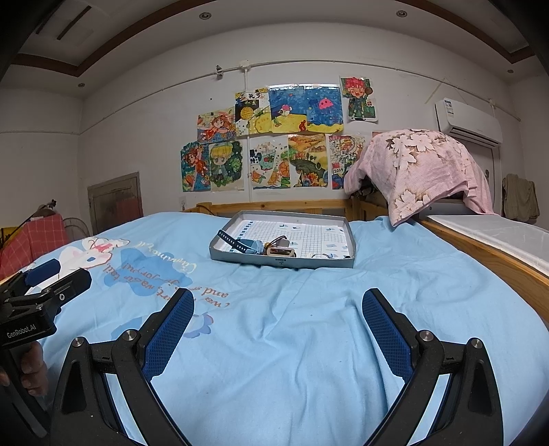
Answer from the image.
[request] Please tell me the depth of the spot at pixel x=380, y=130 as seen from the camera. Report lengths in meters. Leave out the unit.
[reply] 1.229
[request] The spot at pixel x=391, y=198 is how far from the camera? Report lengths in meters. Leave out the unit.
[reply] 0.583
[request] Less than 1.1 meters from the camera: is that where the spot at pixel x=388, y=159 is? Yes or no?
[reply] Yes.
[request] If I'm looking through this camera, how far away is the spot at pixel x=402, y=204? Report lengths in meters. Leave out the unit.
[reply] 0.550
[request] Along the viewing direction, how far away is the spot at pixel x=194, y=333? Report lengths in meters. Leave out the unit.
[reply] 0.220
[request] Can you tell how far the spot at pixel x=327, y=198 is from the camera? Report lengths in meters. Leave out the unit.
[reply] 1.392
